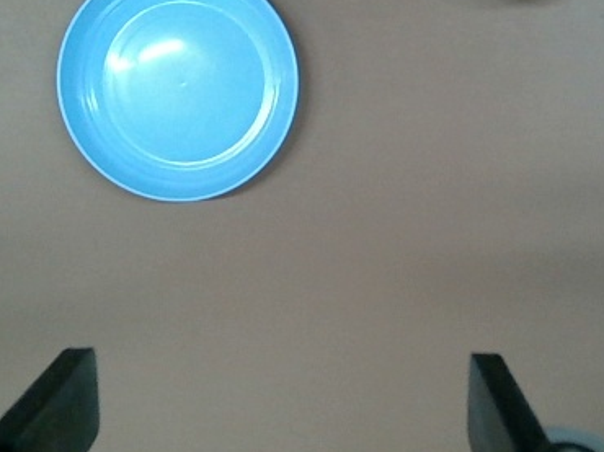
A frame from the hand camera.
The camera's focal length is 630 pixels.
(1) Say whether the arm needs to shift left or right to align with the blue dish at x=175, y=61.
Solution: left
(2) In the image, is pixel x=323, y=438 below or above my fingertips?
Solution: Below
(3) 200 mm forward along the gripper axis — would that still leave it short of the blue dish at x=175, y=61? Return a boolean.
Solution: True
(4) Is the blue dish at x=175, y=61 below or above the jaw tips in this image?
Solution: Above
